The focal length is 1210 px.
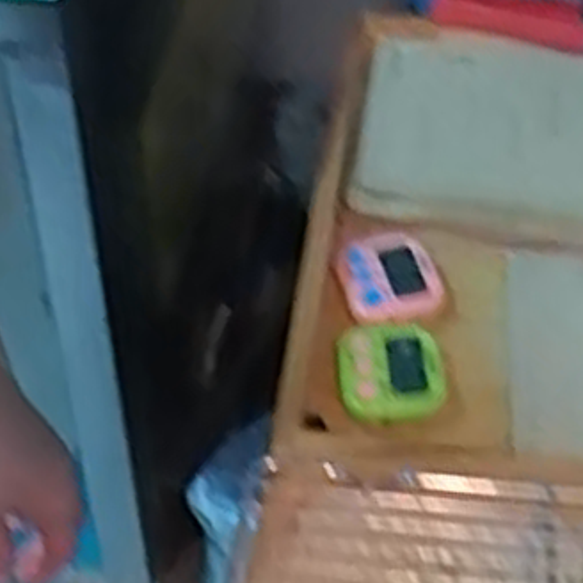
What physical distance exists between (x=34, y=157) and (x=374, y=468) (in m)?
0.441

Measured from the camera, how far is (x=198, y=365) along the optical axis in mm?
1566

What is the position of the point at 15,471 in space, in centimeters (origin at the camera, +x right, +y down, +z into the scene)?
(-14.5, 9.4, 63.8)

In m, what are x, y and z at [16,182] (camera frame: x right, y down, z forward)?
(-0.215, -0.086, 0.950)

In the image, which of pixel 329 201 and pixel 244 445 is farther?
pixel 244 445

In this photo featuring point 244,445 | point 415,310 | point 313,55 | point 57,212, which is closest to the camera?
point 415,310

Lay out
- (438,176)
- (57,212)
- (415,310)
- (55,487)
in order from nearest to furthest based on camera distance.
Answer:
(55,487) → (415,310) → (438,176) → (57,212)

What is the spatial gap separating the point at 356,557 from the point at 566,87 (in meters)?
0.429

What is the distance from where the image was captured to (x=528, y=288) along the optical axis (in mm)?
762

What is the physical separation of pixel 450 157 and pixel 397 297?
0.494 ft

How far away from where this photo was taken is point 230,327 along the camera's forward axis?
157.9cm

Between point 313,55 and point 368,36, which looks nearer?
point 368,36

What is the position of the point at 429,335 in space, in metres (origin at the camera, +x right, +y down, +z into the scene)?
(0.081, 0.026, 0.714)

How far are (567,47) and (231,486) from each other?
565mm

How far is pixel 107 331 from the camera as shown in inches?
40.14

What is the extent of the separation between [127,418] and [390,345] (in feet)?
1.502

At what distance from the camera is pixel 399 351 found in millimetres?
704

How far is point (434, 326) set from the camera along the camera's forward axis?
2.435 feet

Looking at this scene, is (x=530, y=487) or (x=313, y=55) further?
(x=313, y=55)

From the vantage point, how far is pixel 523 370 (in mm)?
724

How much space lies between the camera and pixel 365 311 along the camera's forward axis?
2.419 feet

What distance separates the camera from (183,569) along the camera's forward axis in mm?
1567

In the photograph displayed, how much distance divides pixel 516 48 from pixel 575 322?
0.247m
